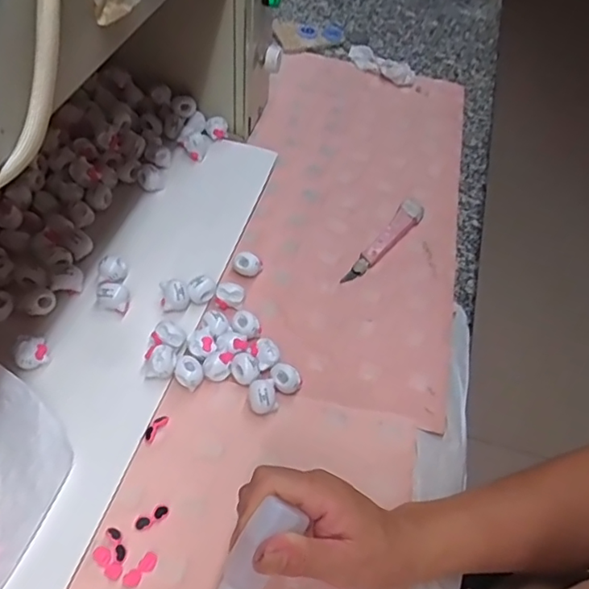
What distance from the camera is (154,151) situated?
59.0cm

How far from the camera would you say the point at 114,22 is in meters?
0.326

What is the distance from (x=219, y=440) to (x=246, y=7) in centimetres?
42.1

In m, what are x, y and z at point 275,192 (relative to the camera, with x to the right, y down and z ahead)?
(-0.020, -0.108, 0.605)

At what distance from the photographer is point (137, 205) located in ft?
1.874

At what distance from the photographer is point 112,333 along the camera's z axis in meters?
0.451

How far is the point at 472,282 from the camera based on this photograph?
547mm

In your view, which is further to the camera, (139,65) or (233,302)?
(139,65)

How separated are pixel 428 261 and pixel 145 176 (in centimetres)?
29.4

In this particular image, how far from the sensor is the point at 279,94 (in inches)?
29.37

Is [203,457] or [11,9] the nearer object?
[11,9]

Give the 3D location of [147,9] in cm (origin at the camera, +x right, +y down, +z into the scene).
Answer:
(-9.0, -17.3, 35.6)

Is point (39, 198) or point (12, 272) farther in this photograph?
point (39, 198)

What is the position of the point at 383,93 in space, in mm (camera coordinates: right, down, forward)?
(125, -274, 778)

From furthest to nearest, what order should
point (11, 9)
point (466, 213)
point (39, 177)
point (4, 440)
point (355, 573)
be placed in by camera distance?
point (466, 213), point (39, 177), point (4, 440), point (355, 573), point (11, 9)

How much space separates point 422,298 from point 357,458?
0.182 meters

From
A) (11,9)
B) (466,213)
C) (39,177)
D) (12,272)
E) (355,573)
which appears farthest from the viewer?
(466,213)

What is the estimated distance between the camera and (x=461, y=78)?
33.00 inches

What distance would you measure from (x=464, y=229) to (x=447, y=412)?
24.2 cm

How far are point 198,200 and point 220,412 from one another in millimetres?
262

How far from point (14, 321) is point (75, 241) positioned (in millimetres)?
90

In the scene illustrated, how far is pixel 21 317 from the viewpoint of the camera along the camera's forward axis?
447 mm

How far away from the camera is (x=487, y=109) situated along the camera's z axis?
779 mm
